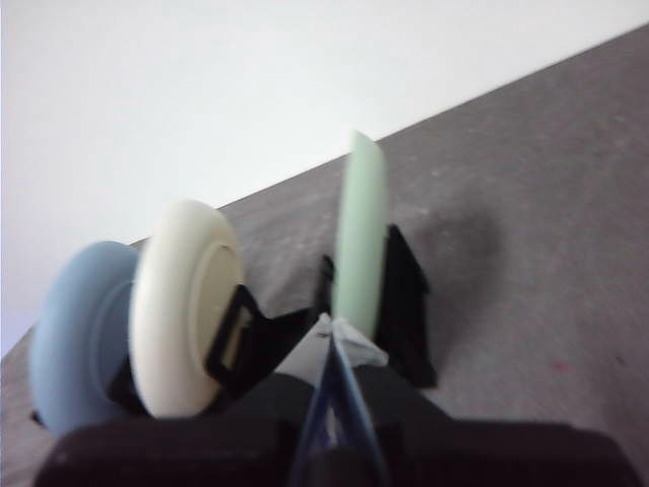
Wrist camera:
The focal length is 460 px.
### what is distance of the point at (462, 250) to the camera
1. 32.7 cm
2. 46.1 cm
2

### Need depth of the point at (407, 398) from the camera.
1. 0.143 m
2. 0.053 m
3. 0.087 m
3

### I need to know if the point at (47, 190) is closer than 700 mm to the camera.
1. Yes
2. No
2

